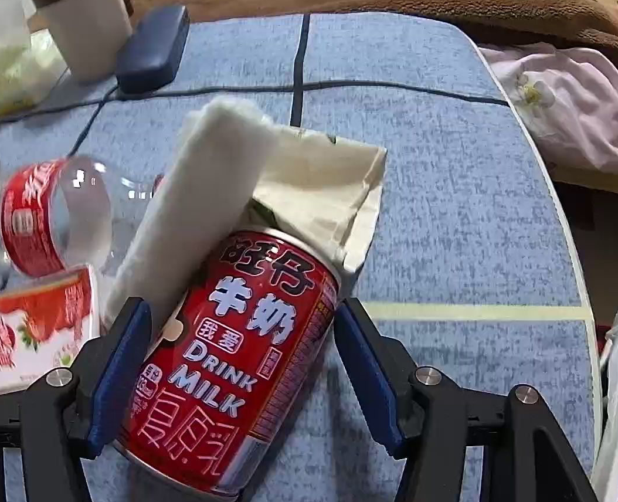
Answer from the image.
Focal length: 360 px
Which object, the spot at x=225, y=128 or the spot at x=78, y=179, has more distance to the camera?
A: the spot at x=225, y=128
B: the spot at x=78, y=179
B
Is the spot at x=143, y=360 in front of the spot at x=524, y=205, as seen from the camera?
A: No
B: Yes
B
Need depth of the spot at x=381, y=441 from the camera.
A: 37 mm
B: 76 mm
B
